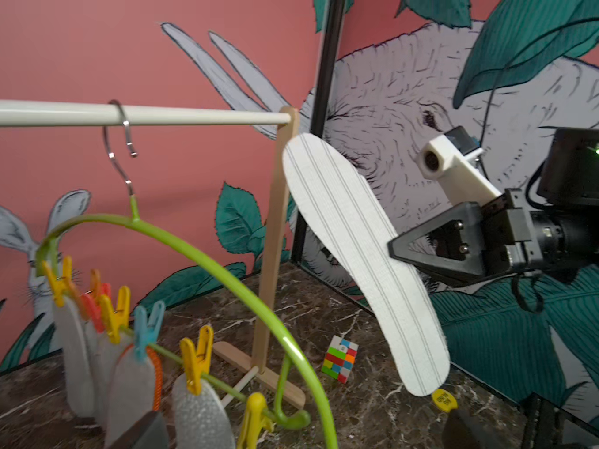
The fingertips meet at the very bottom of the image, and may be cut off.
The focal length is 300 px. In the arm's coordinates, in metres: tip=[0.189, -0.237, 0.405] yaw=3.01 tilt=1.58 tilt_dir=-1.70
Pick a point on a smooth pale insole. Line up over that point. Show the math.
Smooth pale insole: at (337, 203)
Where the gripper would land: below the picture
Gap right in the picture: about 0.032 m
Gap up in the picture: about 0.202 m
Picture right, in the arm's axes = (cos(yaw), sin(yaw)) = (cos(3.01), sin(3.01)) = (-0.991, 0.131)
Picture up, in the arm's axes = (-sin(yaw), cos(yaw)) = (-0.131, -0.991)
Move = gap right * picture right + gap up * picture up = 0.032 * (-0.991, 0.131) + 0.202 * (-0.131, -0.991) = (-0.058, -0.196) m
Goal = tip + move = (0.189, -0.237) + (-0.058, -0.196) = (0.131, -0.433) m
Length of the move = sqrt((-0.058)^2 + (-0.196)^2) = 0.204 m
Lined up already (within 0.02 m)? 0.204 >= 0.02, so no
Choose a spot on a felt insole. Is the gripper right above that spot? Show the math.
Felt insole: at (66, 315)
Where the gripper would land: below the picture
Gap right in the picture: about -0.259 m
Gap up in the picture: about 0.230 m
Picture right, in the arm's axes = (cos(yaw), sin(yaw)) = (cos(3.01), sin(3.01)) = (-0.991, 0.131)
Picture up, in the arm's axes = (-sin(yaw), cos(yaw)) = (-0.131, -0.991)
Move = gap right * picture right + gap up * picture up = -0.259 * (-0.991, 0.131) + 0.230 * (-0.131, -0.991) = (0.227, -0.262) m
Goal = tip + move = (0.189, -0.237) + (0.227, -0.262) = (0.416, -0.499) m
Length of the move = sqrt(0.227^2 + (-0.262)^2) = 0.347 m
Lined up (within 0.02 m)? 0.347 >= 0.02, so no
